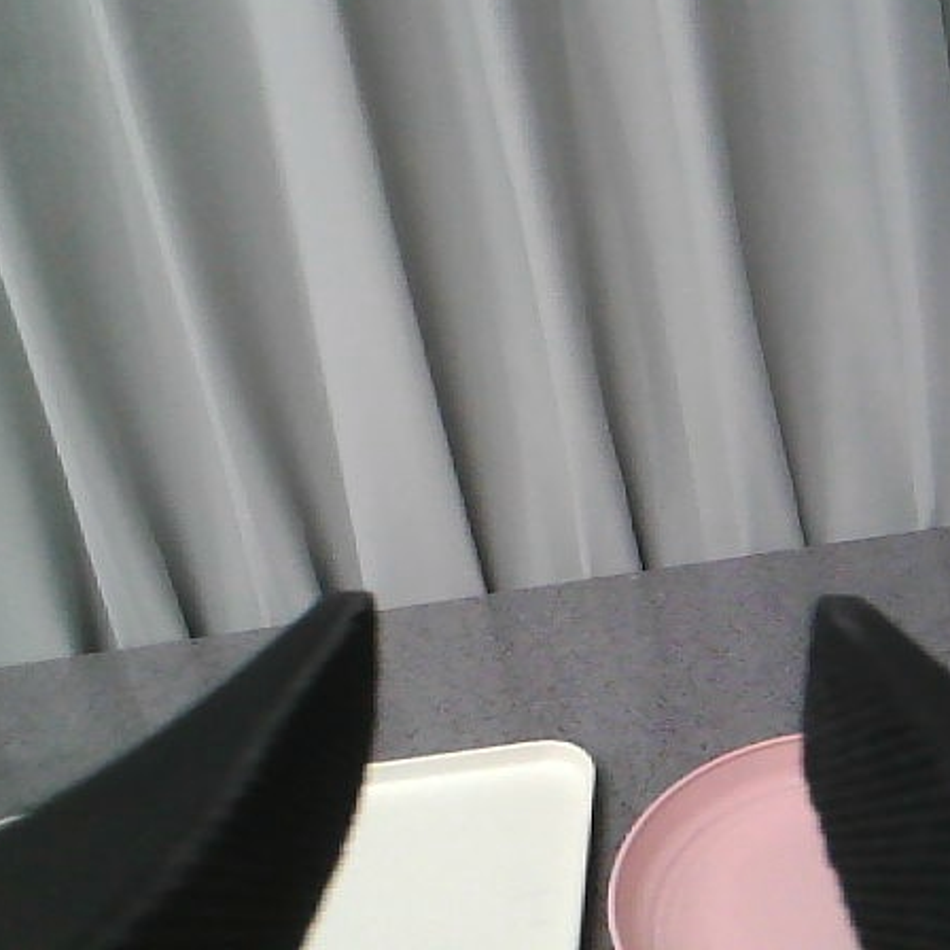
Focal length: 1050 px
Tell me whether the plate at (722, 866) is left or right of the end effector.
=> Right
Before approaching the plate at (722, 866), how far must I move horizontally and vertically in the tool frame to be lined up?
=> 6.1 centimetres to the right; 30.0 centimetres down
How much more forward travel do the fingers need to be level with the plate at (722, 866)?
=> About 27.8 centimetres
